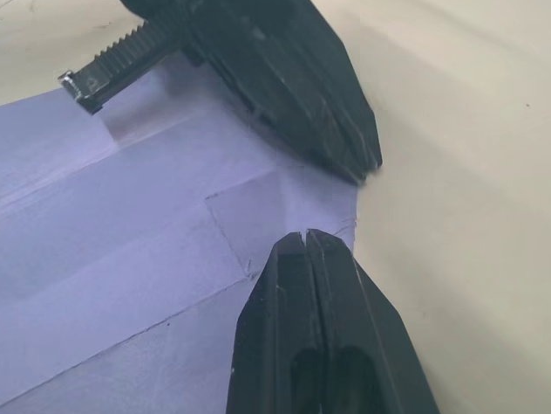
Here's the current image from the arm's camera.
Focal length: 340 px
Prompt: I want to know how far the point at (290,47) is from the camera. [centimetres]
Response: 10.0 centimetres from the camera.

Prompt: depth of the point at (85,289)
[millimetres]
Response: It's roughly 96 millimetres from the lens.

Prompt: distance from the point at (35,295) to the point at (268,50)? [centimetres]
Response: Straight line: 9.7 centimetres.

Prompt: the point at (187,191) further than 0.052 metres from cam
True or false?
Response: true

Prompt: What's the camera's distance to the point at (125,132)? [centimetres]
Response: Roughly 13.2 centimetres.

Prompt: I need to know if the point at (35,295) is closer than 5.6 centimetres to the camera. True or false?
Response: false

